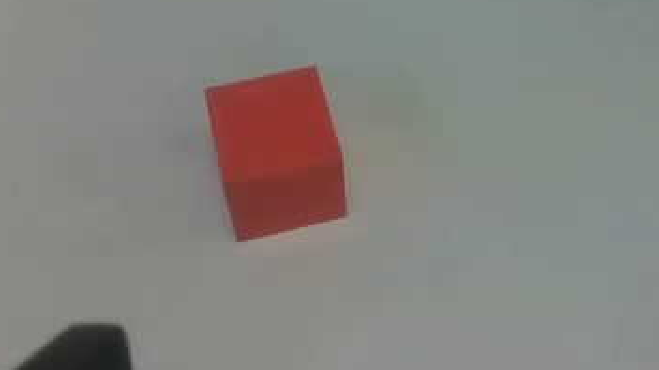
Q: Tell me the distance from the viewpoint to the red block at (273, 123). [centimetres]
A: 38.6 centimetres.
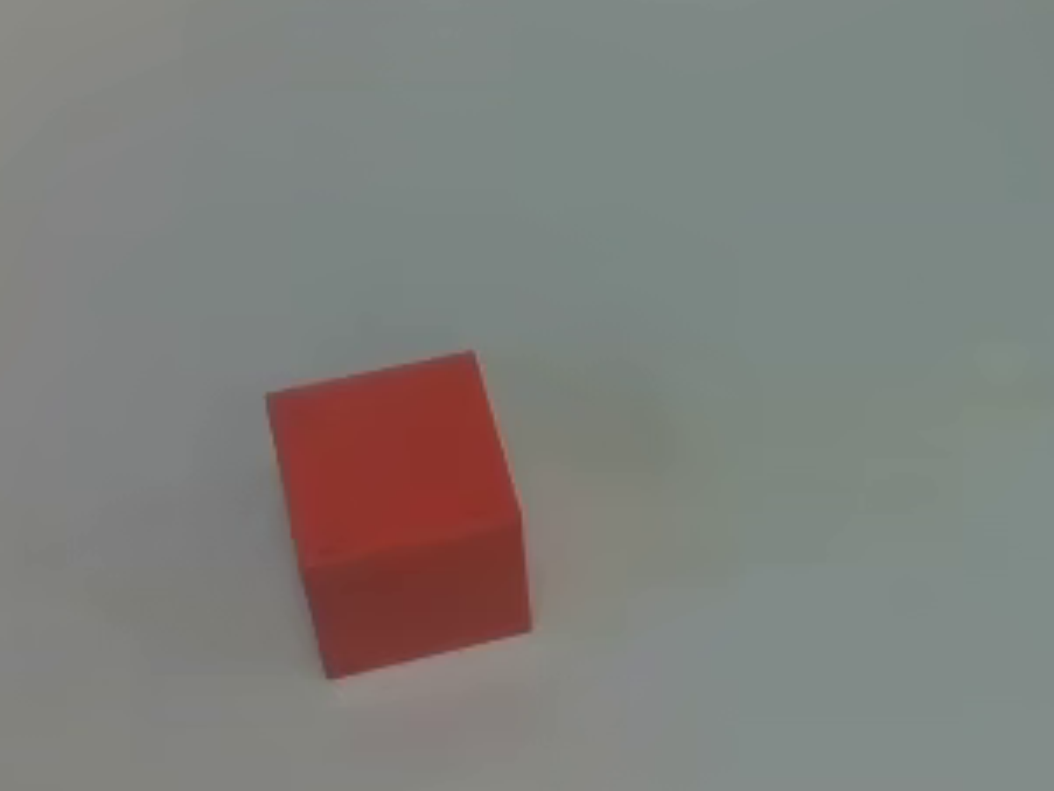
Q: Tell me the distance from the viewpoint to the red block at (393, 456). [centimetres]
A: 38.7 centimetres.
